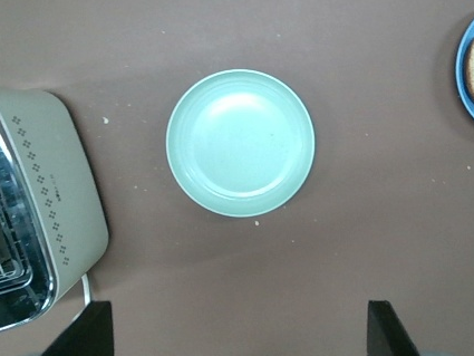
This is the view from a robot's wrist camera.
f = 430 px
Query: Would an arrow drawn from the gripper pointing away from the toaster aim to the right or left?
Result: right
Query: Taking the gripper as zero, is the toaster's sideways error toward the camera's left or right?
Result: left
